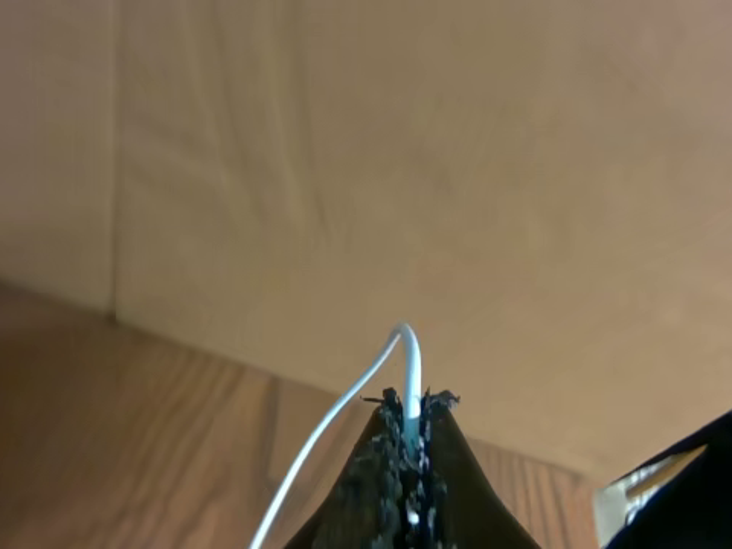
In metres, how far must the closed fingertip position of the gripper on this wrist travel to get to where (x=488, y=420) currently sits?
0.275

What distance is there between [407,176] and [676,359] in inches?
7.87

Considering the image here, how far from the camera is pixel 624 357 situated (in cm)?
28.8

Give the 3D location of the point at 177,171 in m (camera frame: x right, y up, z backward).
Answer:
(-0.092, 0.050, -0.249)

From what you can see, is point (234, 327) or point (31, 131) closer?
point (31, 131)

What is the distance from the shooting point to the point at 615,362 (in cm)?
29.1

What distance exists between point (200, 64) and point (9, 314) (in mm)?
226

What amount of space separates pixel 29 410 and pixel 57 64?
191 mm

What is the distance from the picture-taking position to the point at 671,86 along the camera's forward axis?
183 millimetres

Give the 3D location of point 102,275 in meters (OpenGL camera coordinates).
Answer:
(-0.159, -0.001, -0.312)

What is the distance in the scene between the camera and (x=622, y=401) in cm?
31.6

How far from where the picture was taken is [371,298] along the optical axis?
0.288 m

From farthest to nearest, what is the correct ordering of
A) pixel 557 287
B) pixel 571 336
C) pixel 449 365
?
pixel 449 365
pixel 571 336
pixel 557 287

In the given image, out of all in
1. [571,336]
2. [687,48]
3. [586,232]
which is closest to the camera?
[687,48]

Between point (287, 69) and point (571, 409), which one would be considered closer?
point (287, 69)

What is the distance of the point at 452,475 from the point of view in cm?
6.3

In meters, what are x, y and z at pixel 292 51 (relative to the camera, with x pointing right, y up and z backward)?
(-0.029, 0.089, -0.200)

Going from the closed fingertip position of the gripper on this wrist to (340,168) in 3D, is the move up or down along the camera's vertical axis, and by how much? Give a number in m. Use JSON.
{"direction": "up", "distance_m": 0.084}

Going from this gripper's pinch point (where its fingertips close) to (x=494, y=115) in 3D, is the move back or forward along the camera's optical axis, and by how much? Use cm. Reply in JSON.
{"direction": "forward", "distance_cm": 10.9}

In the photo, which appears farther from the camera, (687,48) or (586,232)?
(586,232)

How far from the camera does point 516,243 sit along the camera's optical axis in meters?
0.246

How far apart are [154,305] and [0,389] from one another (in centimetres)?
9.1

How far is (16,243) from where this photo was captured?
0.305m

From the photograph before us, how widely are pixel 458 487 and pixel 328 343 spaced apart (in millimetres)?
265

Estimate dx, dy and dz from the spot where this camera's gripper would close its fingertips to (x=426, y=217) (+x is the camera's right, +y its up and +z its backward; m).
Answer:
(0.023, 0.063, -0.149)

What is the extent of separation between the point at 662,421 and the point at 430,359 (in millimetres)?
168

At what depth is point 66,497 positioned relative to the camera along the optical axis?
27.2 cm
